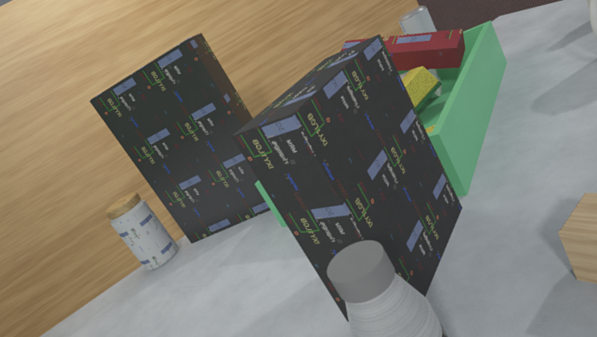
The estimated depth of the bottle seen at (385, 307) from the camera is 207 mm.
The box seen at (354, 166) lies at roughly 324 mm from the camera.
The vector from the bottle seen at (385, 307) to the spot at pixel (475, 135) has a length of 374 mm.
